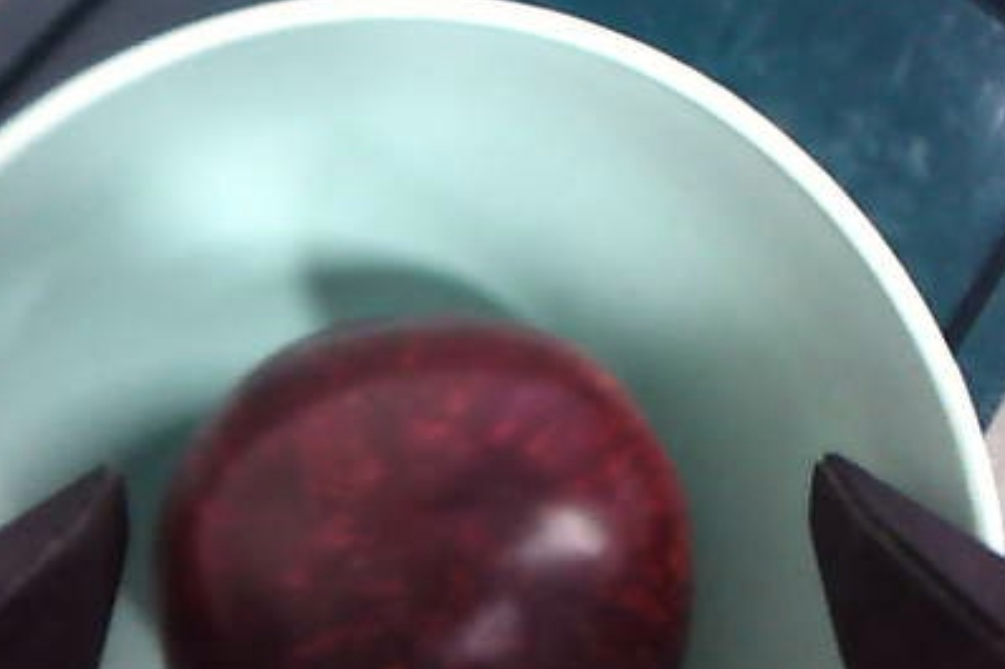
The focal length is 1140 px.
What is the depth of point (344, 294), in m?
0.17
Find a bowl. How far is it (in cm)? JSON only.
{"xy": [29, 296], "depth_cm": 13.3}
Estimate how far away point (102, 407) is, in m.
0.15
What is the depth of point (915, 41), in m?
0.20
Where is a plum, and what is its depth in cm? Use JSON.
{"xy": [433, 581], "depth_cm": 10.4}
